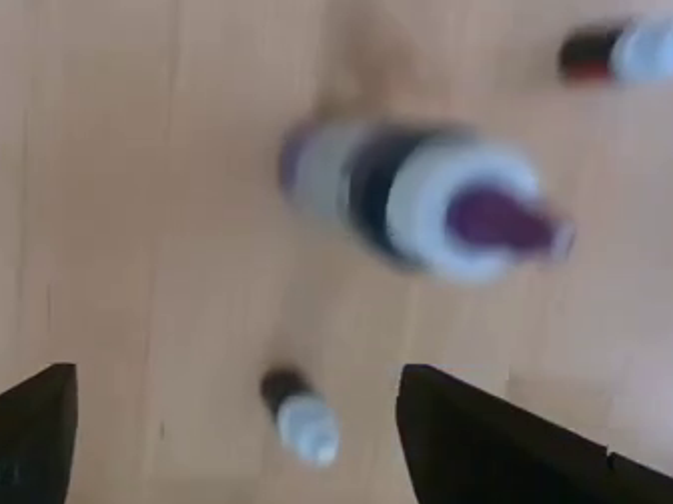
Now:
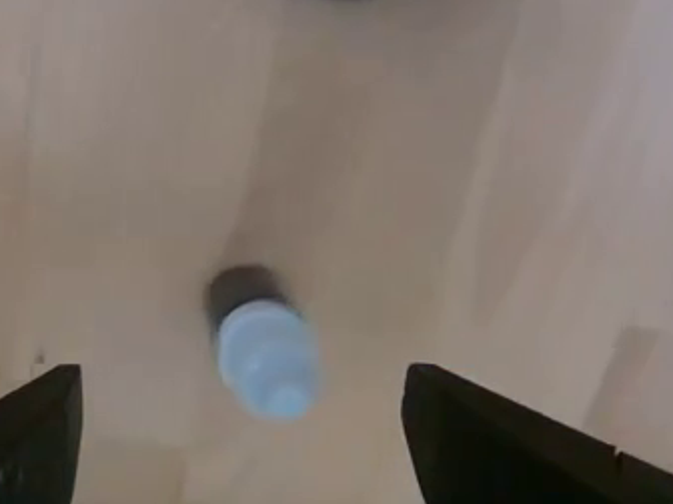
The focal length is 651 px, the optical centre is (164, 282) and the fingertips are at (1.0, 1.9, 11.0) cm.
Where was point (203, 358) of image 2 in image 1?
[264, 428]
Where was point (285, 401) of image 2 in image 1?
[318, 451]
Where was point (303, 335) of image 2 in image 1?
[323, 408]
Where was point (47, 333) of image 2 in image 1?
[165, 414]
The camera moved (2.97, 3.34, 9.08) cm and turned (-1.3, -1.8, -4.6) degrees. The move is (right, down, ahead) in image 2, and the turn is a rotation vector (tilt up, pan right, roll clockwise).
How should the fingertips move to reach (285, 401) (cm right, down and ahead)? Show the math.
Same point in image 1: (318, 451)
Lens distortion: small
Corrected for the turn = (318, 451) rotated by (1.3, 1.8, 4.6) degrees = (325, 449)
Parallax in y = 449 - 401 = 48 px
Pixels from centre = 449 - 282 = 167 px
Depth = (focal length · move down - pixels from centre · move ahead) / parallax = (651 · 3.34 - 167 · 9.08) / 48 = (2174.34 - 1516.36) / 48 = 657.98 / 48 = 13.7 cm
Right of the camera = (x - centre x) · depth / focal length = (285 - 164) · 13.7 / 651 = 2.5 cm
Down from the camera = (y - centre y) · depth / focal length = (401 - 282) · 13.7 / 651 = 2.5 cm
From the fingertips = (right, down, depth) - fingertips = (2.5, 2.5, 13.7) - (1.0, 1.9, 11.0) = (1.5, 0.6, 2.7) cm
If I closed now, would that point be between the fingertips? no
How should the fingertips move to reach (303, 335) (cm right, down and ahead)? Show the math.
Same point in image 1: (323, 408)
Lens distortion: small
Corrected for the turn = (323, 408) rotated by (1.3, 1.8, 4.6) degrees = (334, 407)
Parallax in y = 407 - 335 = 72 px
Pixels from centre = 407 - 282 = 125 px
Depth = (focal length · move down - pixels from centre · move ahead) / parallax = (651 · 3.34 - 125 · 9.08) / 72 = (2174.34 - 1135) / 72 = 1039.34 / 72 = 14.4 cm
Right of the camera = (x - centre x) · depth / focal length = (303 - 164) · 14.4 / 651 = 3.1 cm
Down from the camera = (y - centre y) · depth / focal length = (335 - 282) · 14.4 / 651 = 1.2 cm
From the fingertips = (right, down, depth) - fingertips = (3.1, 1.2, 14.4) - (1.0, 1.9, 11.0) = (2.1, -0.7, 3.4) cm
If I closed now, would that point be between the fingertips? no
